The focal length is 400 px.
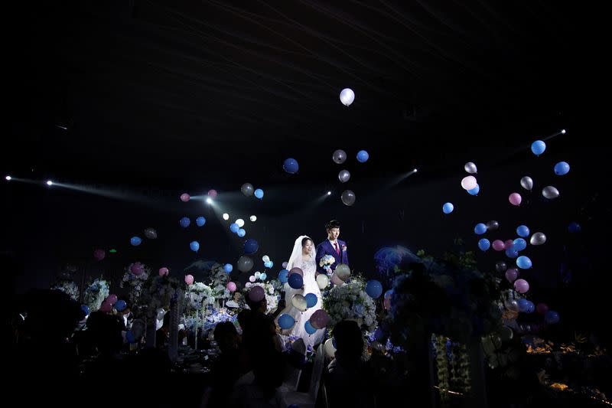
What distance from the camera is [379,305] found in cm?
608

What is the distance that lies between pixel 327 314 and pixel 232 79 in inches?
142

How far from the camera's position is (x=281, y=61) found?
523 cm

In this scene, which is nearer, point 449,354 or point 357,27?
point 449,354

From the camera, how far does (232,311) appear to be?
19.0ft

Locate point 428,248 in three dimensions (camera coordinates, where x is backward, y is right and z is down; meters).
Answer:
(-9.11, 2.79, 1.02)

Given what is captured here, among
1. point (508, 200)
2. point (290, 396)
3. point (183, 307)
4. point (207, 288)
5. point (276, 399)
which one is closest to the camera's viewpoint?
point (276, 399)

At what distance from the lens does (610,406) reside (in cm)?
182

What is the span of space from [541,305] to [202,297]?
16.7ft

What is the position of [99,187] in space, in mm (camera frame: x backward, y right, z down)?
(-10719, -5551, -453)

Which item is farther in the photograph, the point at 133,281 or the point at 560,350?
the point at 560,350

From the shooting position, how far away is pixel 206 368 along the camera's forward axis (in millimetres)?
3365

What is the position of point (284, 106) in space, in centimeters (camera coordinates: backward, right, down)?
(-654, -36, -161)

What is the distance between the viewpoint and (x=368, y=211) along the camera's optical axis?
10367 millimetres

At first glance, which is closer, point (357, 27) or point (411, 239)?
point (357, 27)

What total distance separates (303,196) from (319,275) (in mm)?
6267

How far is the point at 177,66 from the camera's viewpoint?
530 centimetres

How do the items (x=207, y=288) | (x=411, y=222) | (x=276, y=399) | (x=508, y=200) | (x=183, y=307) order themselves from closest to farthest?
(x=276, y=399), (x=183, y=307), (x=207, y=288), (x=508, y=200), (x=411, y=222)

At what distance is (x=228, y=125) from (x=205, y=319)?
371 centimetres

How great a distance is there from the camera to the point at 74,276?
33.7 ft

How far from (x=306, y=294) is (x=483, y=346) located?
4.01m

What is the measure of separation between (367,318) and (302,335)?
2.50m

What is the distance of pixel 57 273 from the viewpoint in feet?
32.6
